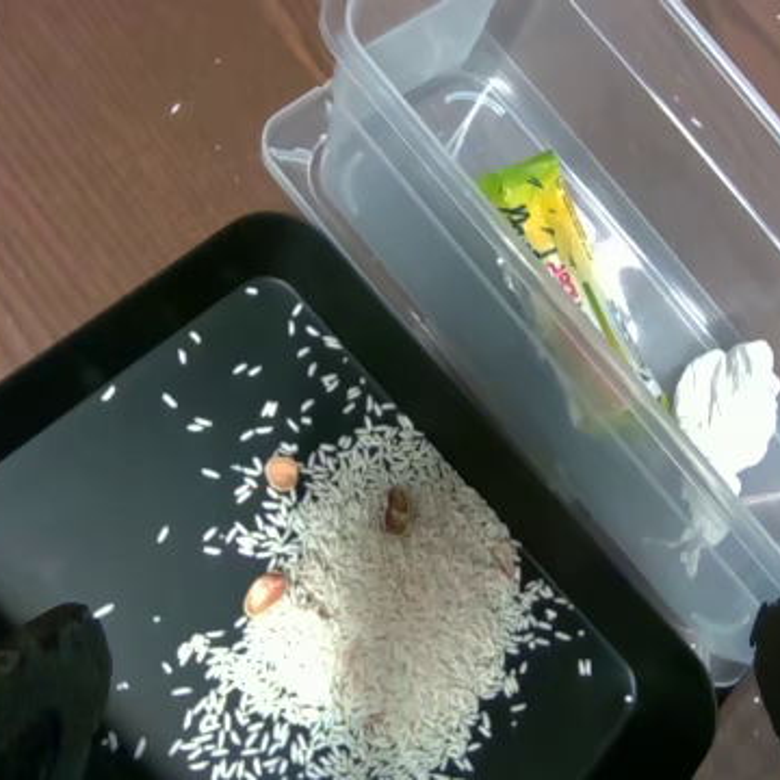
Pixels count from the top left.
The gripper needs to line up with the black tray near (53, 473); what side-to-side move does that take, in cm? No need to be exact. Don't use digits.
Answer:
Left by fourteen centimetres.
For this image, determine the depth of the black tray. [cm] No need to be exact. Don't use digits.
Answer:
Twenty-six centimetres.
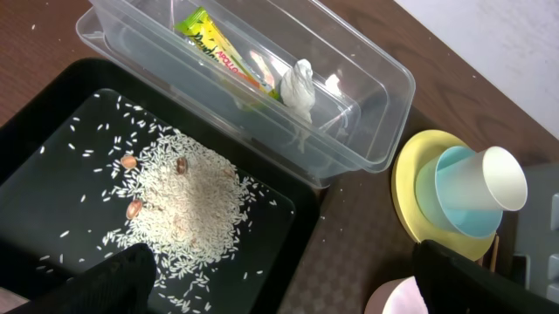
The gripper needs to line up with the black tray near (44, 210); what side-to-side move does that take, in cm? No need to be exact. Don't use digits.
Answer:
Left by twenty-one centimetres.
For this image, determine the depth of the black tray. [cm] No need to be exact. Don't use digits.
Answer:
Twenty-four centimetres.
